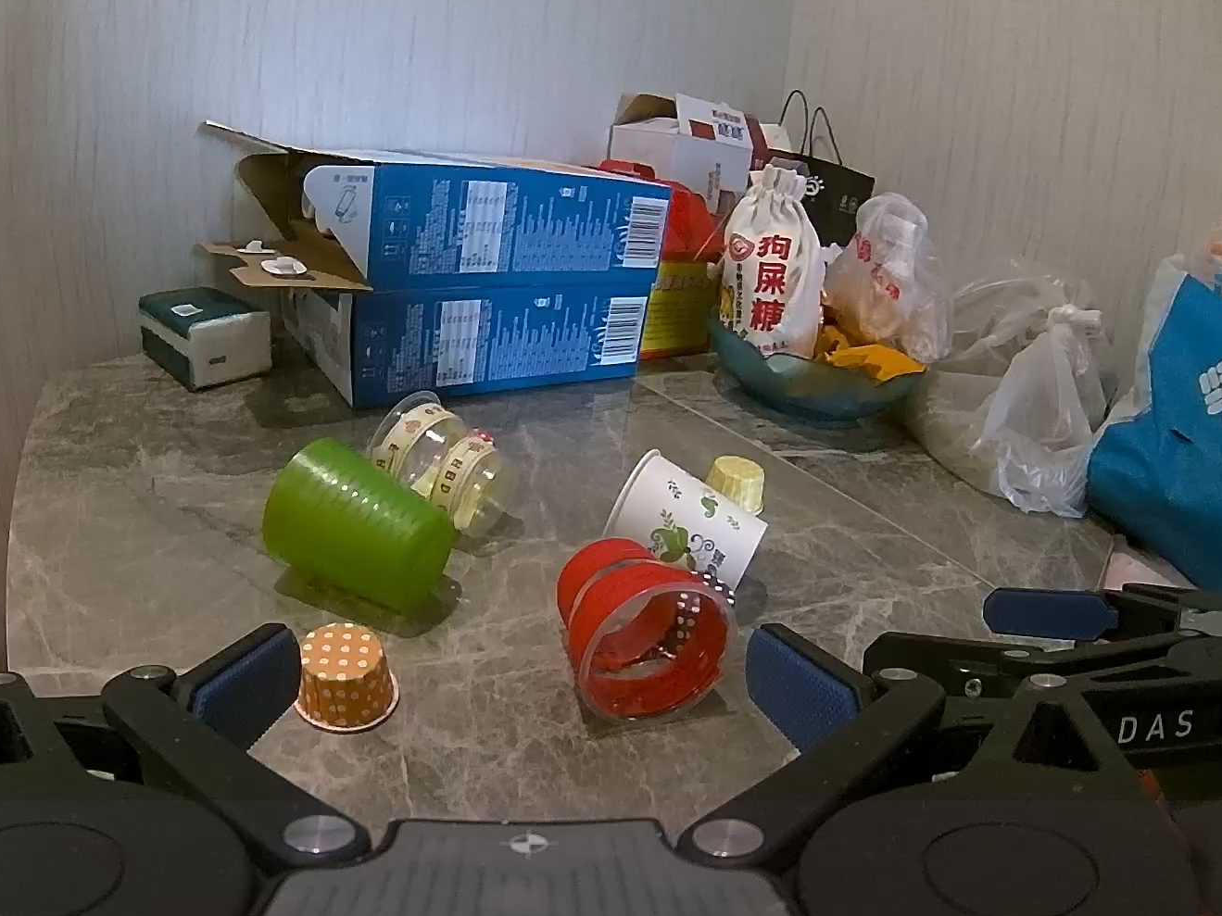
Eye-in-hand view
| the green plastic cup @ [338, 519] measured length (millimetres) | 98 |
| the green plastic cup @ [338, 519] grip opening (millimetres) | 63 |
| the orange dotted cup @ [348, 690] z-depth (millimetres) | 278 |
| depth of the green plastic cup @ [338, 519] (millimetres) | 337 |
